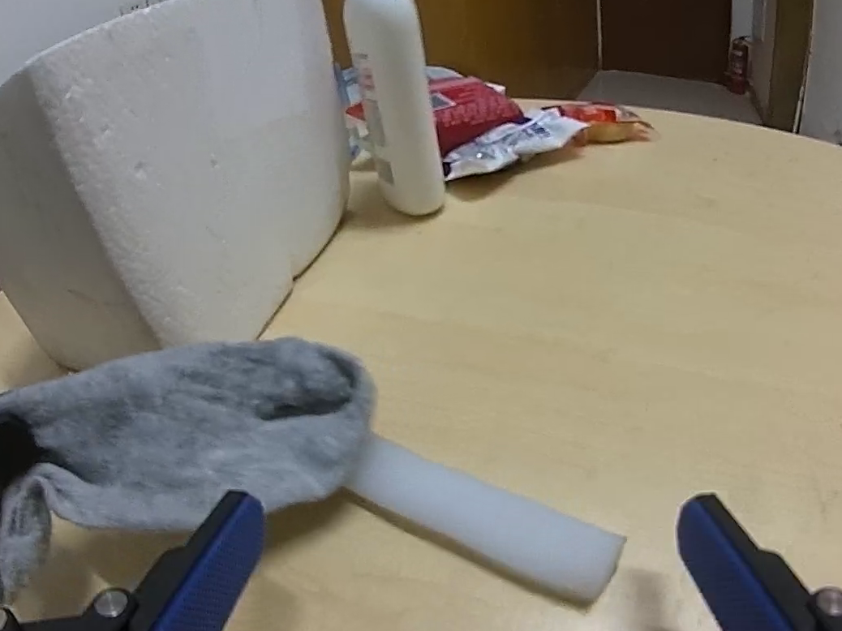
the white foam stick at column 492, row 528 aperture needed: 2.2 cm.
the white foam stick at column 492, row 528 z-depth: 13.3 cm.
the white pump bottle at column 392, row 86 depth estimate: 23.5 cm.
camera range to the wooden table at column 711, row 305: 20.9 cm.
